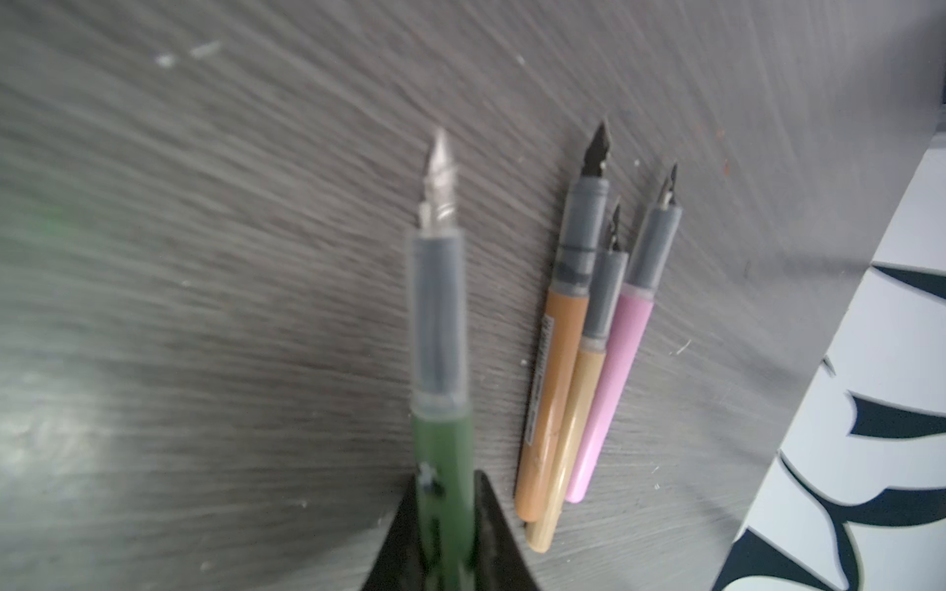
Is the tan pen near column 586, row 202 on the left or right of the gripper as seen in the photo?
right
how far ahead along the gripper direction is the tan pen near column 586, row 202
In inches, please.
1.2 in
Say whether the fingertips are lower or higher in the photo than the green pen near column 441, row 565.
higher
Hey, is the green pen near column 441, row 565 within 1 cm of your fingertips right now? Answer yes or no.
no
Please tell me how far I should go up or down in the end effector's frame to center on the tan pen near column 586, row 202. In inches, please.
2.7 in up
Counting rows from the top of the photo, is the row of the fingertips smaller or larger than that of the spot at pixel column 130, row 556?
smaller
